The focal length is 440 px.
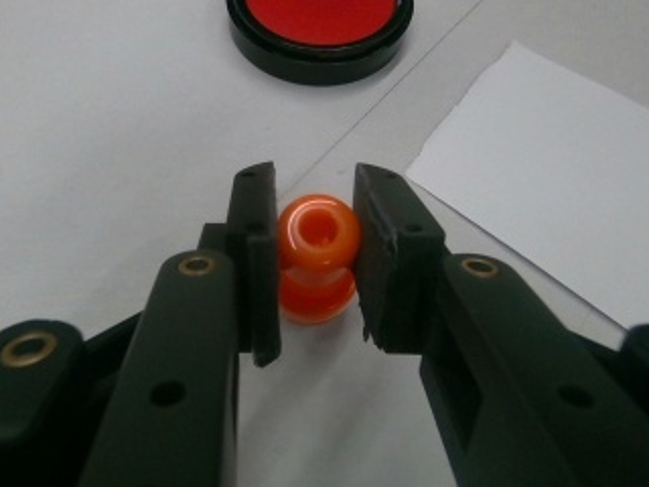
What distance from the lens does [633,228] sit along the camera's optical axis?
0.14 m

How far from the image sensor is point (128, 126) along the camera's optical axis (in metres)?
0.14

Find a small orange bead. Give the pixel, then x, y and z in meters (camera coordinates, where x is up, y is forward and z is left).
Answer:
[317, 244], at (0.000, 0.102, 0.002)

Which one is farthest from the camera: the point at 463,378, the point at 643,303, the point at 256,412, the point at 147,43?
the point at 147,43

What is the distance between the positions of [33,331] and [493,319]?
0.217ft

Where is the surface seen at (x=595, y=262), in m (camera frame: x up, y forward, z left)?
(-0.006, 0.139, -0.080)

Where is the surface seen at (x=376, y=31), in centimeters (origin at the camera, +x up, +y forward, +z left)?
(7.3, 15.3, -1.7)

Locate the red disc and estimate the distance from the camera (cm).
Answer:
(319, 25), 15.2 cm

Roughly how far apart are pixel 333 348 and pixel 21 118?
4.93 inches

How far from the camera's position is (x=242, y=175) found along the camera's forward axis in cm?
10.4

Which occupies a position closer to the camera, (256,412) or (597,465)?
(597,465)

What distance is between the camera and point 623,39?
7.16 inches

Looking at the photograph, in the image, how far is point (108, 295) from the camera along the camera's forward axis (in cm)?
11.6

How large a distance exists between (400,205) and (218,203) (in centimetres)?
6.2

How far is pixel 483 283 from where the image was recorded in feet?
0.25

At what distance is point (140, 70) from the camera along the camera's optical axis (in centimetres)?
14.9

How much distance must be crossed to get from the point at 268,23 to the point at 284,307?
10.2 centimetres

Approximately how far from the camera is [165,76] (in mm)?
150

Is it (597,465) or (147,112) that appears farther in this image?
(147,112)
